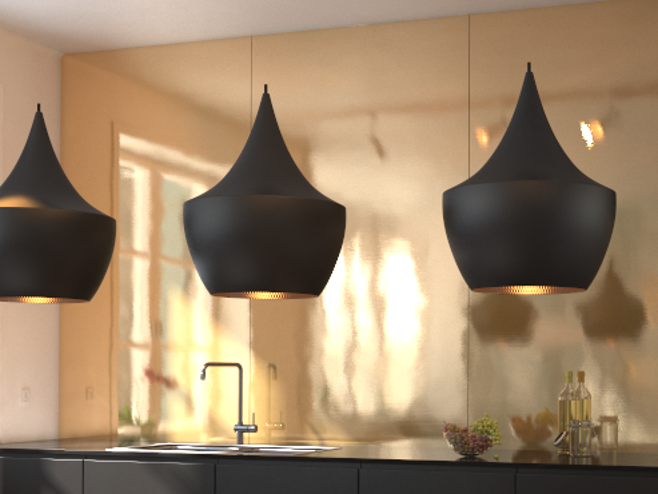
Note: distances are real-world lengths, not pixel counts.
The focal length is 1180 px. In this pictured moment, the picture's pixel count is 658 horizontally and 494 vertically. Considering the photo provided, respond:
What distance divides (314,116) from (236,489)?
178 centimetres

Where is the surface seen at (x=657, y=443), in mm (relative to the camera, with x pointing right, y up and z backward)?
(1348, -805, -4706)

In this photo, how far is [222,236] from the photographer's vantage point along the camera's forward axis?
290 centimetres

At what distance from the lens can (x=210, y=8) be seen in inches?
210

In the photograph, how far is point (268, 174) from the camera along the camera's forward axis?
9.78ft

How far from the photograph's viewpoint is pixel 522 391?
497 cm

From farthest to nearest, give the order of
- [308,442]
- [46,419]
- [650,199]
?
[46,419] > [308,442] > [650,199]

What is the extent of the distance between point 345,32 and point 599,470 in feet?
7.91

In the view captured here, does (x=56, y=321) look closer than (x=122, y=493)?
No

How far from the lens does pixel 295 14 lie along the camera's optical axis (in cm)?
535

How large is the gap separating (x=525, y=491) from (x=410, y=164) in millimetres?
1698

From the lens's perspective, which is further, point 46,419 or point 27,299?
point 46,419

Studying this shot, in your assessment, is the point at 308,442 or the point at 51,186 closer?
the point at 51,186

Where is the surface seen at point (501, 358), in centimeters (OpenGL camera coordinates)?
(74, -48, -503)

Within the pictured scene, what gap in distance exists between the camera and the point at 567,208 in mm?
2585

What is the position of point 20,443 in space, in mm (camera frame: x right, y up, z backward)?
(-1396, -902, -5509)

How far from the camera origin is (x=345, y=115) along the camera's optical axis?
5464 mm

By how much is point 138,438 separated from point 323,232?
10.2 feet

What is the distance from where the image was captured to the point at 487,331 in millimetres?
5070

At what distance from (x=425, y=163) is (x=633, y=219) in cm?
97

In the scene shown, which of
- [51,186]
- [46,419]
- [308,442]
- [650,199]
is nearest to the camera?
[51,186]

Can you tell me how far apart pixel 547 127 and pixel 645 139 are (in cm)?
225

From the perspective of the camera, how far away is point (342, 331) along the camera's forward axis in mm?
5361
